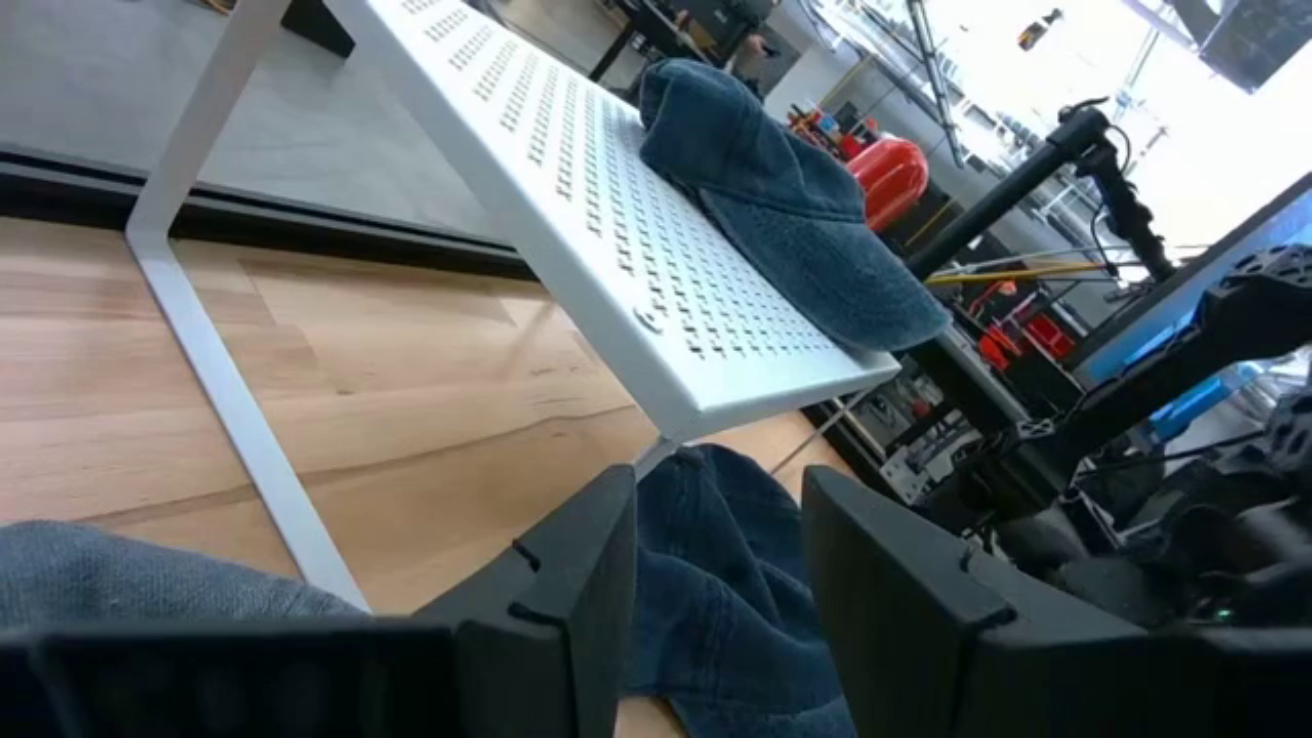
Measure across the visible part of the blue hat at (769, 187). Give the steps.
Actual size ≈ 19.3 cm
Opposite edges: (648, 71), (926, 339)
Size in pixels = √((926 − 648)² + (339 − 71)²) = 386 px
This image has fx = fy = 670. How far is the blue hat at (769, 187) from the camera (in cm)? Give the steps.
Distance = focal length × actual size / size in pixels = 670 × 19.3 / 386 = 33.5 cm
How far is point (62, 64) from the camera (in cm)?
155.3
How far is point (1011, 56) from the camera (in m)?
3.728
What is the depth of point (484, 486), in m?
0.315
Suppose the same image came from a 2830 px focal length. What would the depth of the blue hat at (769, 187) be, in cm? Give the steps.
Distance = focal length × actual size / size in pixels = 2830 × 19.3 / 386 = 141.5 cm
